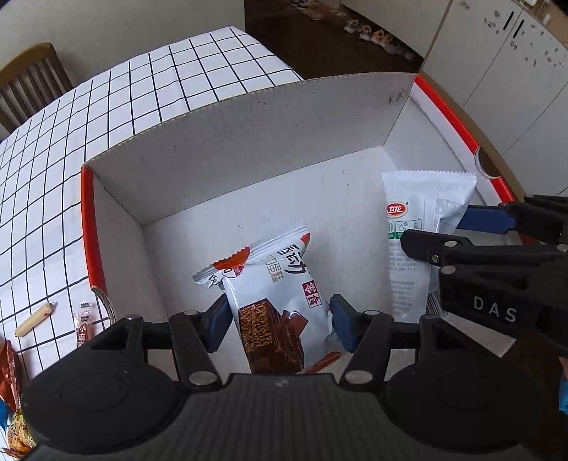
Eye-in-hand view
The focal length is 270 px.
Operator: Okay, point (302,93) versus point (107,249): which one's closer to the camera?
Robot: Point (107,249)
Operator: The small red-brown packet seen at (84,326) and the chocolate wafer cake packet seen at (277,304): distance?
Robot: Roughly 19.1 cm
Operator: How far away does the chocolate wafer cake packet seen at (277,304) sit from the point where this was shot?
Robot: Roughly 13.1 cm
